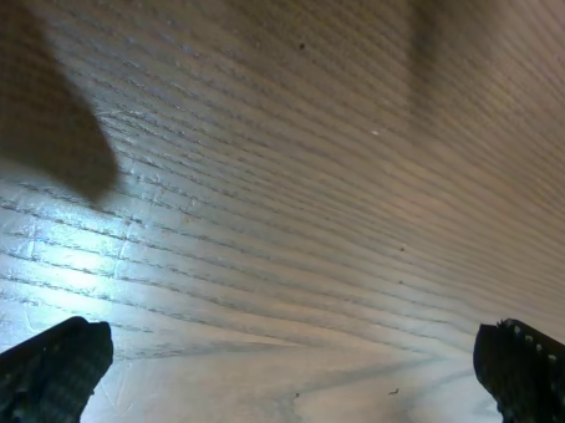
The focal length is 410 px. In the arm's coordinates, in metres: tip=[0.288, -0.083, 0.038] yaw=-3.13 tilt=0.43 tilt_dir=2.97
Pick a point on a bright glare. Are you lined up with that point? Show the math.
Bright glare: pixel (69, 268)
Spot straight below the gripper: (229, 229)
Gap right in the picture ≈ -0.049 m
Gap up in the picture ≈ -0.001 m
Picture right, in the arm's axes = (cos(yaw), sin(yaw)) = (cos(-3.13), sin(-3.13)) = (-1.000, -0.012)
Picture up, in the arm's axes = (-sin(yaw), cos(yaw)) = (0.012, -1.000)
Move = gap right · picture right + gap up · picture up = -0.049 · (-1.000, -0.012) + (-0.001) · (0.012, -1.000) = (0.049, 0.002) m
Goal = tip + move = (0.288, -0.083) + (0.049, 0.002) = (0.337, -0.081) m
Length of the move = √(0.049² + 0.002²) = 0.049 m
Lined up (within 0.02 m)? 0.049 ≥ 0.02, so no
